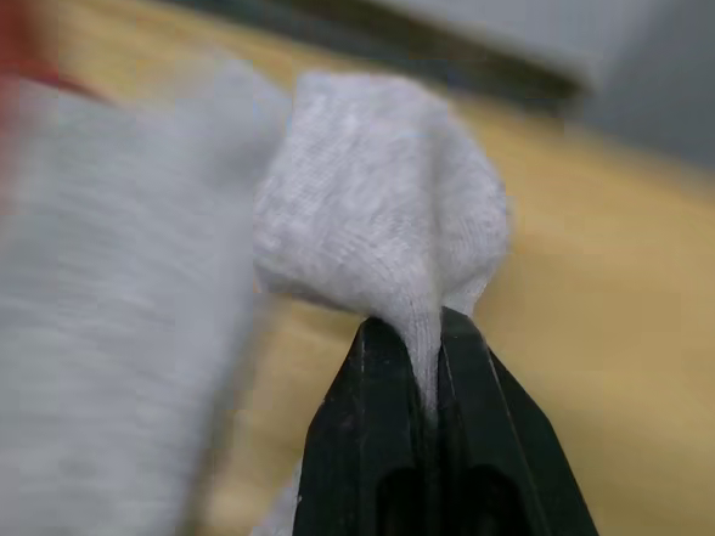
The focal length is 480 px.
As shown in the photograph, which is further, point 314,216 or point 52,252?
point 52,252

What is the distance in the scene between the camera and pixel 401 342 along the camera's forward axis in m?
0.07

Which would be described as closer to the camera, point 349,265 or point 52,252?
point 349,265

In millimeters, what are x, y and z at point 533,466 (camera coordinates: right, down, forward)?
(23, 25, 60)

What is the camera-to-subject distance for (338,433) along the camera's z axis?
0.212 ft

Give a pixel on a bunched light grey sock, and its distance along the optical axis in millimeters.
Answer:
[382,225], 81 millimeters

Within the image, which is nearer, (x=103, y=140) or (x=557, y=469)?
(x=557, y=469)

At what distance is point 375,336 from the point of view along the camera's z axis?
0.246 ft

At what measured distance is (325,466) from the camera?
0.06 meters

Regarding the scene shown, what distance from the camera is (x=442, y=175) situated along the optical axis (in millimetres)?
98

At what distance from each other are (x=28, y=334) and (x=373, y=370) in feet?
0.30

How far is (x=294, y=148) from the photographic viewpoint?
0.09 metres

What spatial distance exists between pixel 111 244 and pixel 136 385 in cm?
3.9

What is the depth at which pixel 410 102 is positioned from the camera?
0.329 ft

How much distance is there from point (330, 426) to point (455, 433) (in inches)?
0.67

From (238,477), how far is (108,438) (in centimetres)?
2.9

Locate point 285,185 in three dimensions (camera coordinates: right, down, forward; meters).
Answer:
(-0.013, -0.015, 0.089)

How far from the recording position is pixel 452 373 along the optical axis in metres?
0.07
